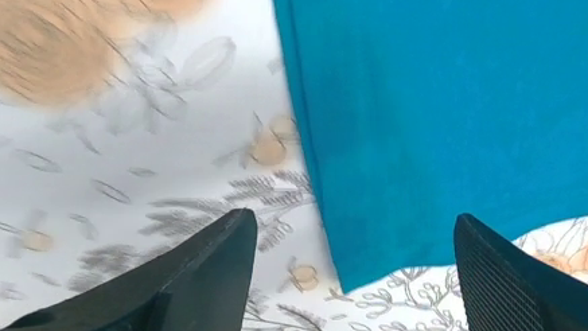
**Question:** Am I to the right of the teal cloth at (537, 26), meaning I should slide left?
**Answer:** Nope

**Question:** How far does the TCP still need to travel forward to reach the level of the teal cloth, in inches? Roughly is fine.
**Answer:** 3

